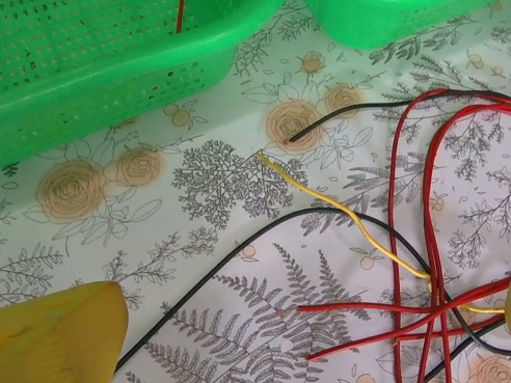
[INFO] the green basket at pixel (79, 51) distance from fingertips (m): 0.27
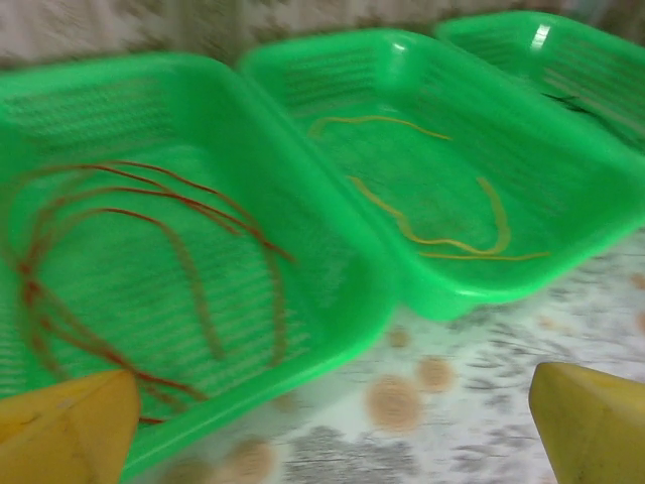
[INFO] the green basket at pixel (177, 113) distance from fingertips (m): 0.41
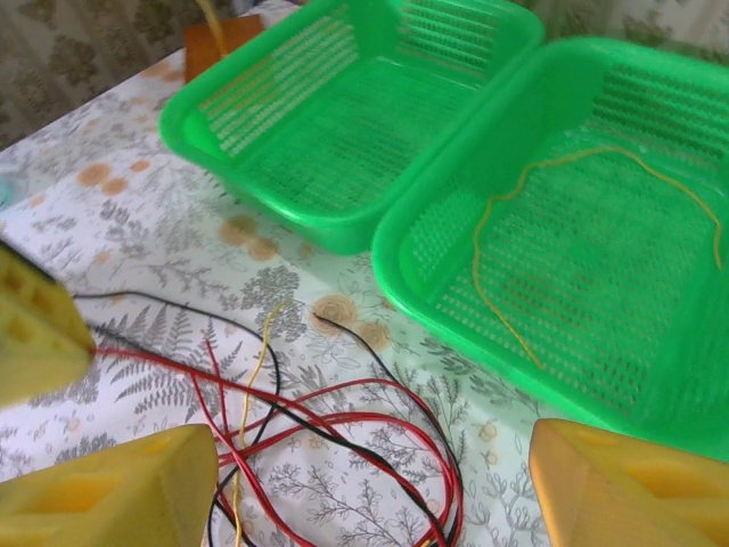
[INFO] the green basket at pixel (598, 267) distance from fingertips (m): 0.38
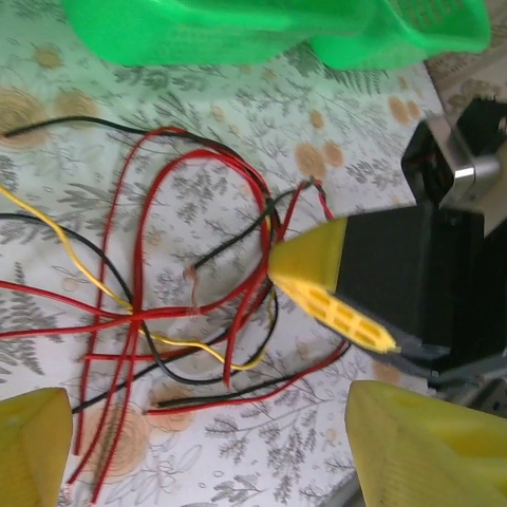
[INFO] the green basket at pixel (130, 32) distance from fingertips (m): 0.23
